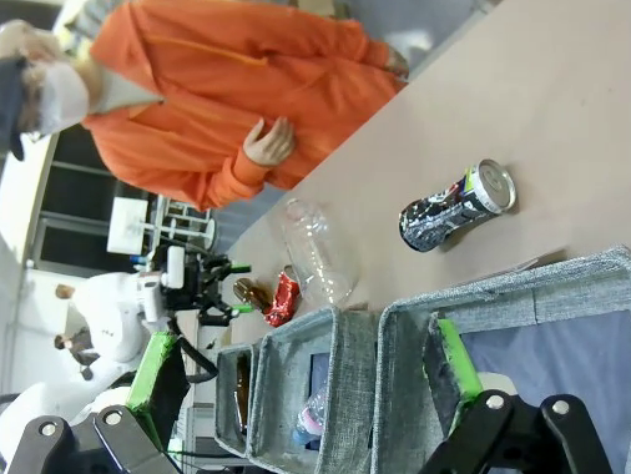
(1) Find out if the Can basket at (570, 273) is farther than 60 centimeters from the camera
Solution: no
(2) Find out if the black can at (454, 207) is farther than 21 centimeters from the camera
Solution: yes
(3) Find out if pixel (38, 6) is farther than 310 centimeters from the camera
Solution: yes
(4) Find out if pixel (404, 438) is farther than 20 centimeters from the camera
Solution: yes
(5) Find out if pixel (432, 169) is farther than 90 centimeters from the camera
Solution: no
